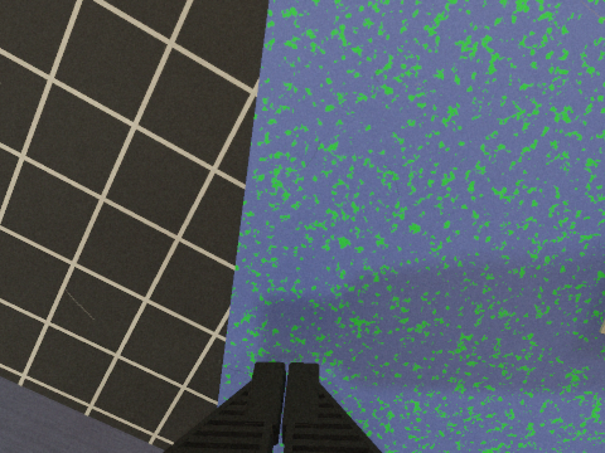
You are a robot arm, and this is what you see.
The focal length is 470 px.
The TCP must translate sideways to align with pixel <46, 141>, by sixty-seven millimetres left.
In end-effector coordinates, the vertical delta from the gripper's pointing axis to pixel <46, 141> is sixty-six millimetres up.
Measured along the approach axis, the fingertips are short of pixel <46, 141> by fourteen millimetres.
